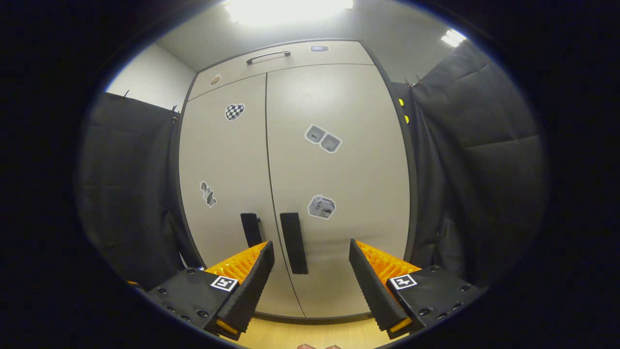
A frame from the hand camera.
### depth of point 415,197
(1) 0.645 m
(2) 0.387 m
(3) 0.139 m
(4) 0.232 m
4

### Range to point 255,179?
(1) 0.358 m
(2) 0.178 m
(3) 0.507 m
(4) 0.252 m
4

### How much distance separates the camera from point 294,129?
(1) 0.114 m
(2) 0.053 m
(3) 0.025 m
(4) 0.245 m
4

### please estimate depth for point 239,101
(1) 0.249 m
(2) 0.139 m
1

### Under 0.19 m from the camera, point 317,118?
(1) Yes
(2) No
2

